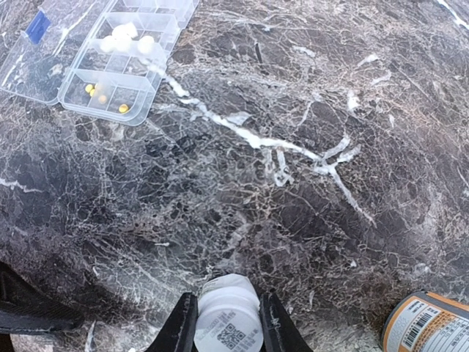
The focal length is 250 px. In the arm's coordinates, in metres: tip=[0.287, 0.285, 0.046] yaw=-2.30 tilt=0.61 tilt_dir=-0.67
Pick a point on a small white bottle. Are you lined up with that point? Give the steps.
Small white bottle: pixel (229, 326)
Where the gripper would land if it went straight down: (228, 304)
Error right in the image: about 0.001 m
Error up in the image: about -0.003 m
Image right, in the arm's axes = (cos(yaw), sin(yaw)) = (cos(-2.30), sin(-2.30)) = (-0.666, -0.746)
Image up, in the arm's axes = (-sin(yaw), cos(yaw)) = (0.746, -0.666)
Move = error right * image right + error up * image up = 0.001 * (-0.666, -0.746) + (-0.003) * (0.746, -0.666) = (-0.003, 0.001) m
New position = tip + move = (0.287, 0.285) + (-0.003, 0.001) = (0.284, 0.286) m
Length of the move = sqrt((-0.003)^2 + 0.001^2) = 0.003 m
Lined up (within 0.02 m)? 0.003 < 0.02, so yes
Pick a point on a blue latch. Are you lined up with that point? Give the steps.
Blue latch: pixel (37, 29)
Where the gripper would land if it went straight down: (228, 304)
Error right in the image: about -0.160 m
Error up in the image: about 0.183 m
Image right, in the arm's axes = (cos(yaw), sin(yaw)) = (cos(-2.30), sin(-2.30)) = (-0.666, -0.746)
Image up, in the arm's axes = (-sin(yaw), cos(yaw)) = (0.746, -0.666)
Move = error right * image right + error up * image up = -0.160 * (-0.666, -0.746) + 0.183 * (0.746, -0.666) = (0.243, -0.003) m
New position = tip + move = (0.287, 0.285) + (0.243, -0.003) = (0.530, 0.282) m
Length of the move = sqrt(0.243^2 + (-0.003)^2) = 0.243 m
Lined up (within 0.02 m)? 0.243 >= 0.02, so no
